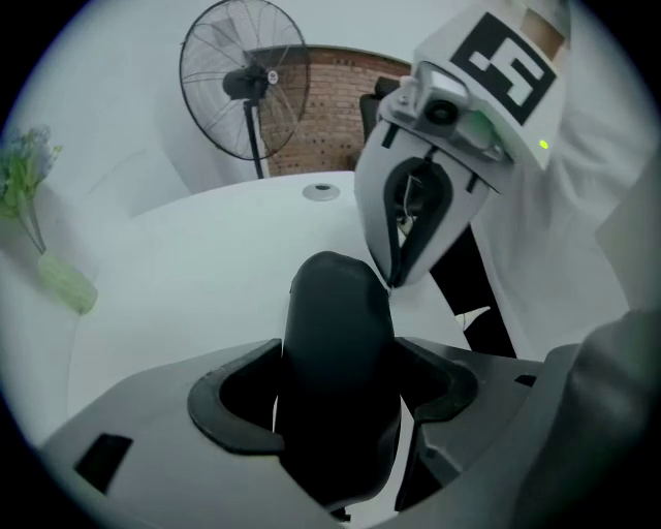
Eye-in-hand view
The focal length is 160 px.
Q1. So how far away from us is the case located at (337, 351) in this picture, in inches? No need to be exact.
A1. 4 in

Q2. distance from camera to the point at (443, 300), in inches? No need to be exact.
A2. 6 in

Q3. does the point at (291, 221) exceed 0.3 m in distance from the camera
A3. no

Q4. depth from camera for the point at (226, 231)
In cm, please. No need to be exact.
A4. 19 cm

